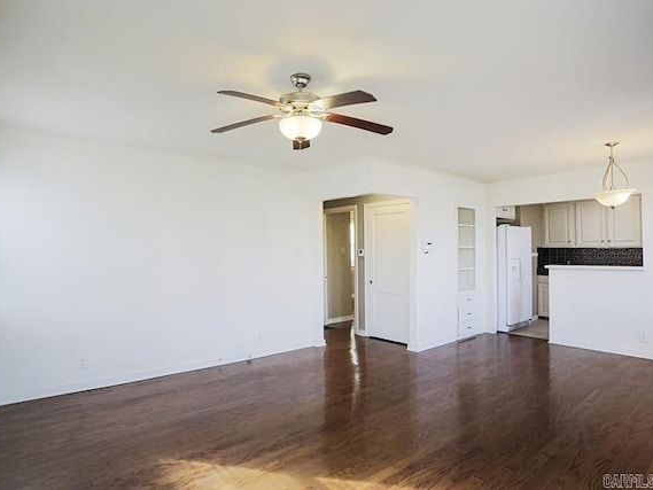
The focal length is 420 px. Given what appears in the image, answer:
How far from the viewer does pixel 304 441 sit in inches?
119

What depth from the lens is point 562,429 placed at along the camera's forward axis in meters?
3.21

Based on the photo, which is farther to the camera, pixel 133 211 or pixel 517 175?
pixel 517 175

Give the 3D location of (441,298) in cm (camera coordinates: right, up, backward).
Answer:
(164, -77, -602)

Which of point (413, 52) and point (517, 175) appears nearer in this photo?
point (413, 52)

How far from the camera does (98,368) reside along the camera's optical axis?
4156 millimetres

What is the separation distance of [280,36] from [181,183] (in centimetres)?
297

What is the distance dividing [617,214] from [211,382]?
6.68 meters

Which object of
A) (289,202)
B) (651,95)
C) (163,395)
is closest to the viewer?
(651,95)

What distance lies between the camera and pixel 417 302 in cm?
562

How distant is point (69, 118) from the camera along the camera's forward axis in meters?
3.43

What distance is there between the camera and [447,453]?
112 inches

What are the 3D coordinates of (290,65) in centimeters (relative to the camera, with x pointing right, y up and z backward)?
(-21, 105, -244)

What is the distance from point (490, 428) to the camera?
324 centimetres

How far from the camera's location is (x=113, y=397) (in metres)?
3.89

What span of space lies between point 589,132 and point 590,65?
1.62 meters

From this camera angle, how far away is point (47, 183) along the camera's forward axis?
388cm

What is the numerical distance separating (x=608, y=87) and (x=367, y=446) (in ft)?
9.66

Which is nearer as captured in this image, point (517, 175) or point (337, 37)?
point (337, 37)

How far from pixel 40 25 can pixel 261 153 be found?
2.71 meters

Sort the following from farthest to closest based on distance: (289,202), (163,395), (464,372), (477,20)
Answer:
(289,202) → (464,372) → (163,395) → (477,20)

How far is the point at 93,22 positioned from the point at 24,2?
10.7 inches

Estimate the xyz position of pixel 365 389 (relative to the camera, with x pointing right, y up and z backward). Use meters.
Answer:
(0.38, -1.42, -4.12)
